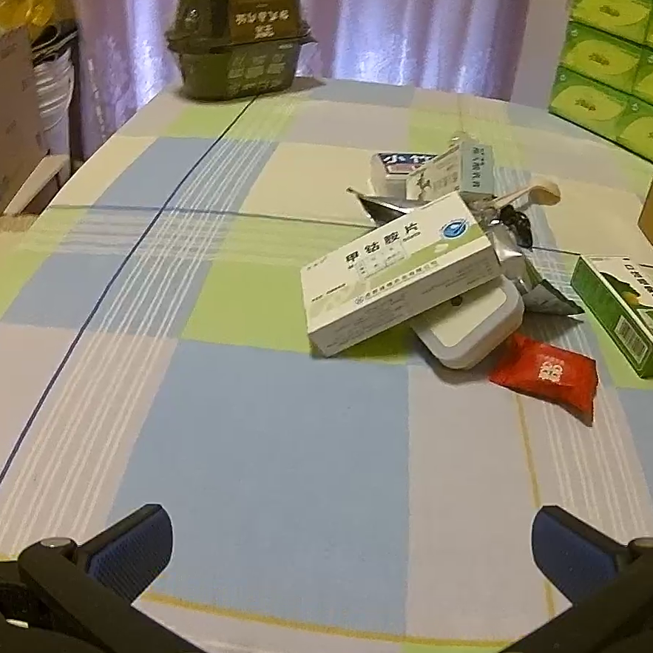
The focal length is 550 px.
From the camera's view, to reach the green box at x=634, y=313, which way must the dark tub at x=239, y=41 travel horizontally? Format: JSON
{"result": "right"}
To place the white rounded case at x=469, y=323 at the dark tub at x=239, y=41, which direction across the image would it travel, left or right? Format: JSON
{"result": "left"}
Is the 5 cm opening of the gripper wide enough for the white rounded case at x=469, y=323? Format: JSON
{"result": true}
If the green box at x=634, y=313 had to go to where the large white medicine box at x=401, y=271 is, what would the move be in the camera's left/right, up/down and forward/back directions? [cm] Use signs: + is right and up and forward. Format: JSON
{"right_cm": -17.7, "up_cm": 1.8, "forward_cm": -3.8}
